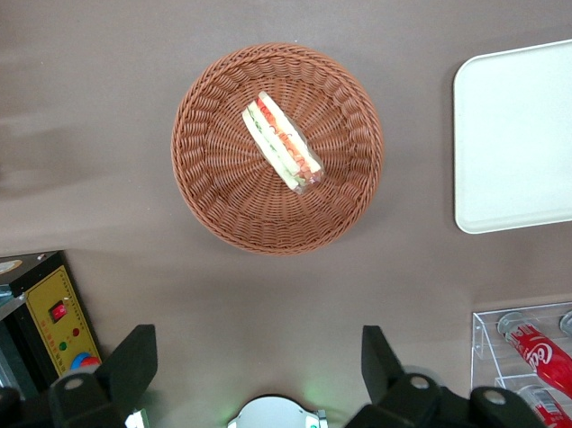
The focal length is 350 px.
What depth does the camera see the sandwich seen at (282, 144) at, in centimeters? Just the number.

44.0

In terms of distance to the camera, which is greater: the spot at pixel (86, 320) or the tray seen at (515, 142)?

spot at pixel (86, 320)

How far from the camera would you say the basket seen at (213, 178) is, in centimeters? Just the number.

54.7

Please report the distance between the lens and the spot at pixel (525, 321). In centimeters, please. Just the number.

61.1

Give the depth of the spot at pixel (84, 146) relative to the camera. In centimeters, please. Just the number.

54.6

